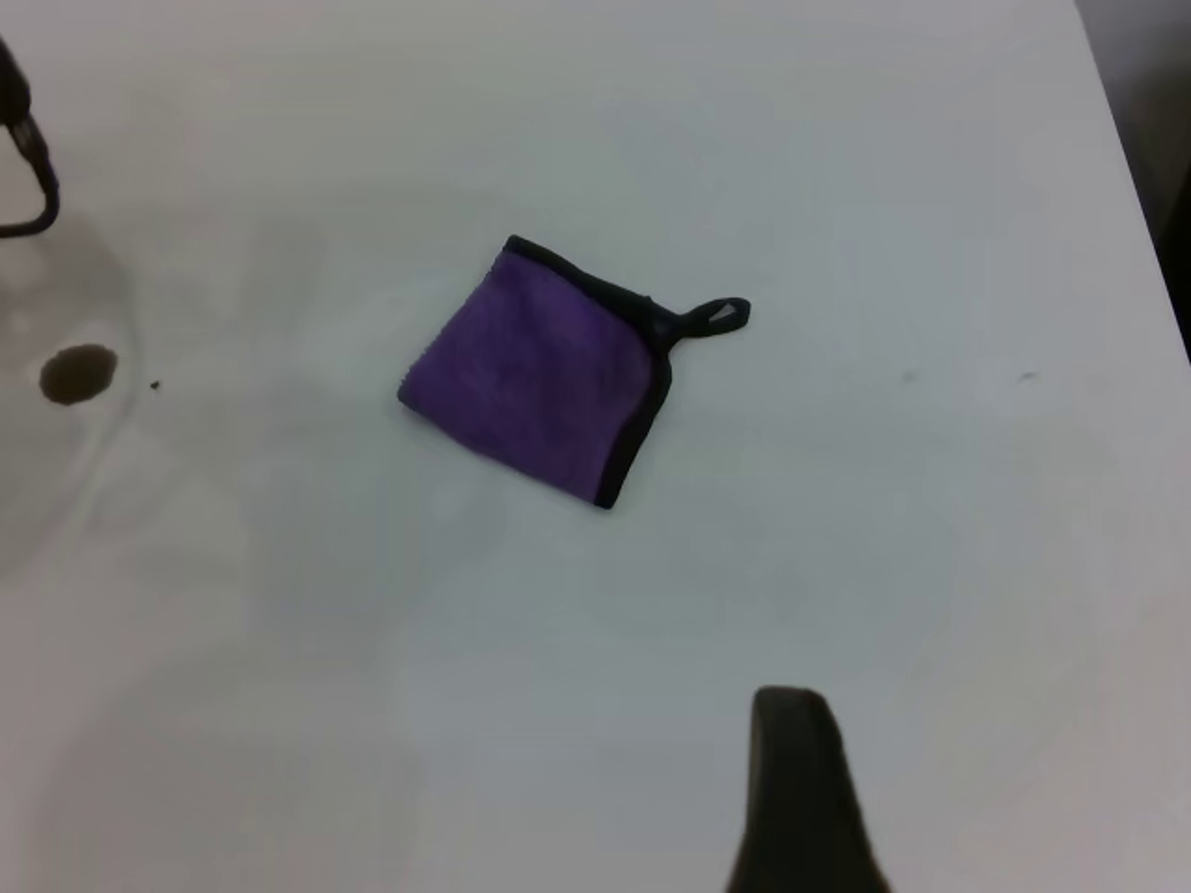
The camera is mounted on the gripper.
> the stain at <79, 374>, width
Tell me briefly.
Around 0.04 m across.
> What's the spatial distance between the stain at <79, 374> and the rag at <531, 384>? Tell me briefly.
Straight line: 0.22 m.
